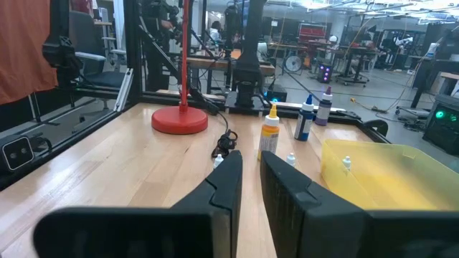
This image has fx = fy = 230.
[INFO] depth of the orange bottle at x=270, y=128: 450 mm.
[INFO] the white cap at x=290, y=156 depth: 483 mm.
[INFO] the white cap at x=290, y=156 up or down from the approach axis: Down.
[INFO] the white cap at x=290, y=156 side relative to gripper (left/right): Right.
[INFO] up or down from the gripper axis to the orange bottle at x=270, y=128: Down.
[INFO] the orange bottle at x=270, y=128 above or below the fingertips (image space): Above.
